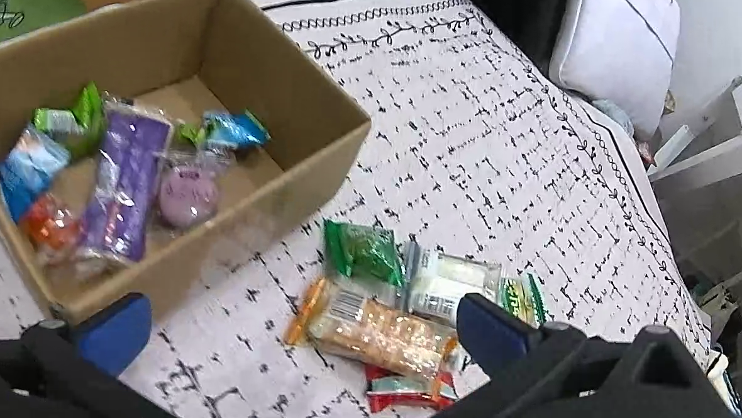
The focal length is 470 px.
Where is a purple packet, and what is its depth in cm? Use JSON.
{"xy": [113, 226], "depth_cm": 24.2}
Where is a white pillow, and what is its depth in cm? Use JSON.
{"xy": [616, 45], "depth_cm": 54.9}
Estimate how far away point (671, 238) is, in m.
0.834
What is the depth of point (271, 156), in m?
0.348
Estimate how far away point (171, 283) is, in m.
0.214
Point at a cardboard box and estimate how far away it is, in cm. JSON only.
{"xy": [190, 50], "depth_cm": 33.9}
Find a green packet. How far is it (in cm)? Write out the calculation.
Position in the image: (361, 252)
Endpoints: (326, 248), (400, 259)
Size in pixels = √((400 − 326)² + (259 − 248)²) = 75 px
True size ≈ 5.1 cm
Depth = focal length × true size ÷ size in pixels = 470 × 5.1 ÷ 75 = 32.0 cm
